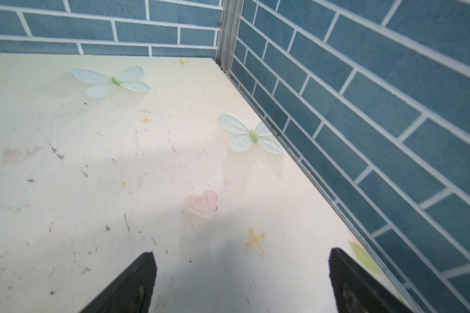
In the gripper's frame, the white strip at 422,118 sits relative to its pointing line, up or down, at 2.1 cm up.
Centering the tool tip on the white strip at 422,118 calls for a sideways translation of 20.6 cm to the right.
Along where the gripper points, the separation between its tips and the white strip at 422,118 is 14.6 cm.
